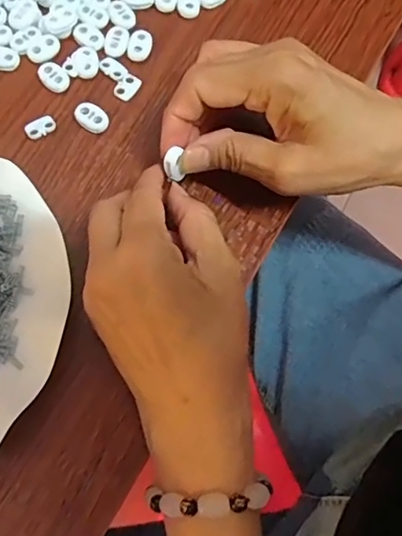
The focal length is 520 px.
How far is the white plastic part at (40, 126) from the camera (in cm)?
32.2
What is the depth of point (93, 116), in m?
0.320
